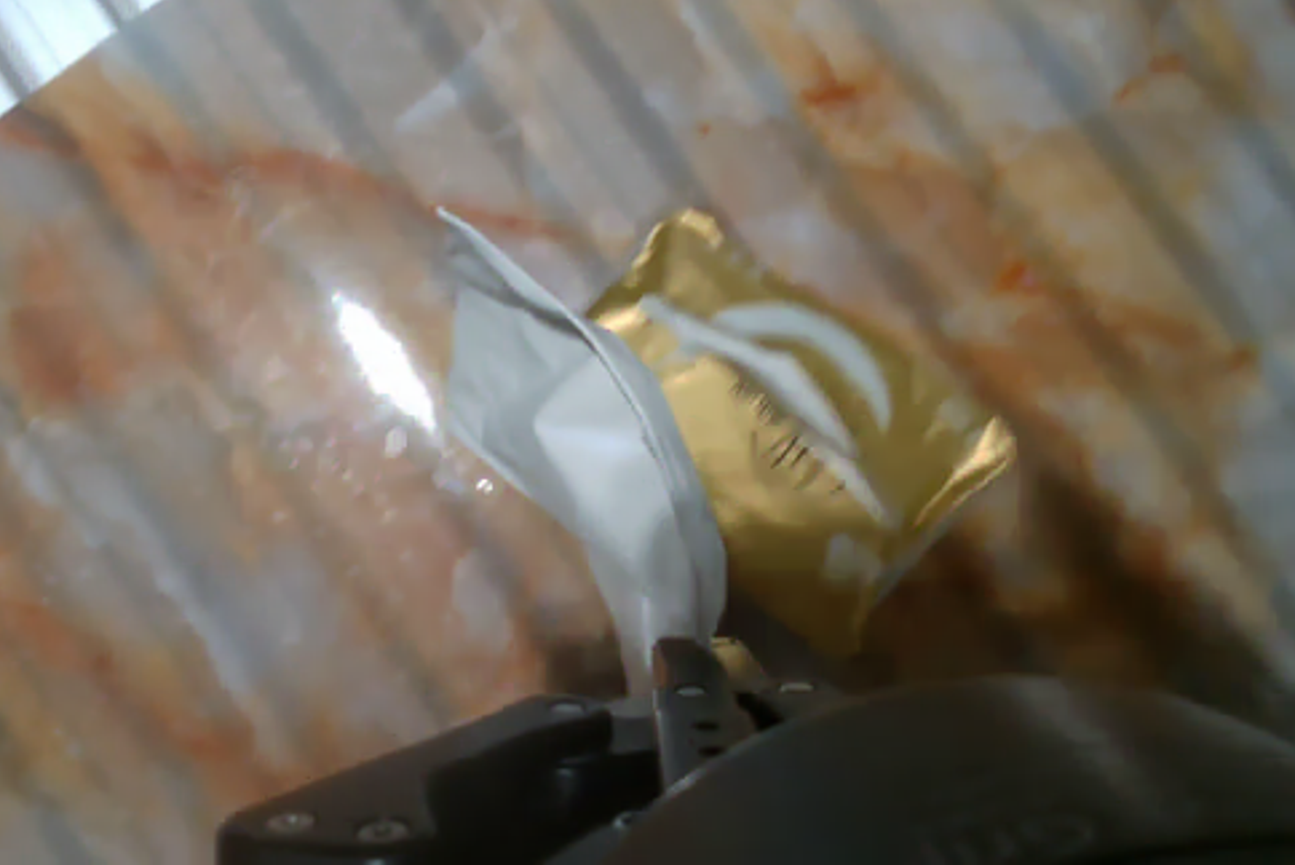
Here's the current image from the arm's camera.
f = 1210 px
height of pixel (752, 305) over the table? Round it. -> Its height is 0.06 metres.
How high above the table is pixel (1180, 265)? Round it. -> Its height is 0.00 metres.
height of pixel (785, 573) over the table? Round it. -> Its height is 0.05 metres.
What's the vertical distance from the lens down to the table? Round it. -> The camera is at 0.43 metres.
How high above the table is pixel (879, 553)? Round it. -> Its height is 0.06 metres.
